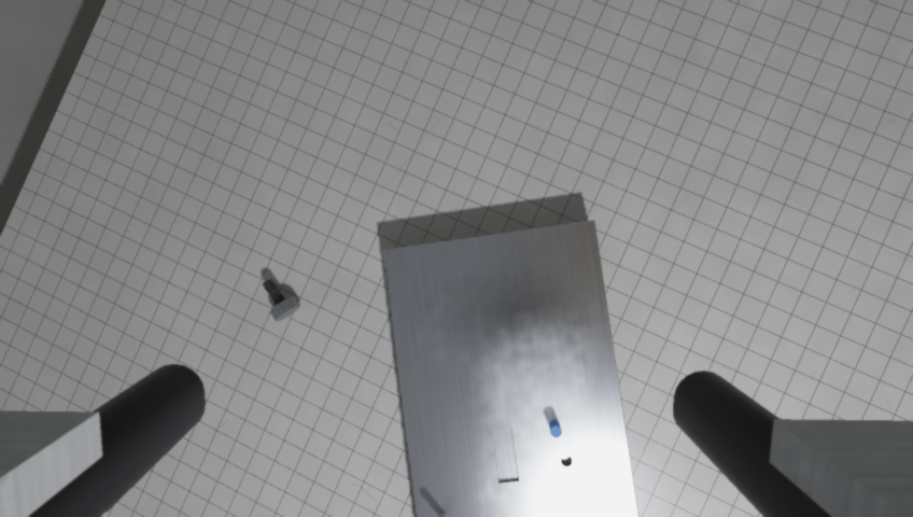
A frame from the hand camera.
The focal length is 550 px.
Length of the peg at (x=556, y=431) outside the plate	1.5 cm
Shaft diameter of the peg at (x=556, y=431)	0.7 cm
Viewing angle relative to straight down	7°
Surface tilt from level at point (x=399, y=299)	0°
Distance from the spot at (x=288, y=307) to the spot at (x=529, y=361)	16.3 cm
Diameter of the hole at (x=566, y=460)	0.7 cm
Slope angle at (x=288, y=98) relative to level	0°
